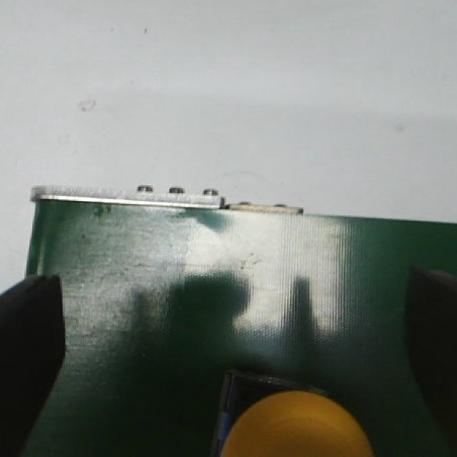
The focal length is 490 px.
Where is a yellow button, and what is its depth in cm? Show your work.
Pixel: (289, 424)
Edges: (235, 424), (358, 424)
Apparent size = 358 - 235 = 123 px
Real size: about 3.4 cm
Depth = focal length * real size / apparent size = 490 * 3.4 / 123 = 13.5 cm
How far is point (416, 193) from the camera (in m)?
0.277
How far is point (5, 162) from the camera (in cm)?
27.3
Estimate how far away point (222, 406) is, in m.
0.185
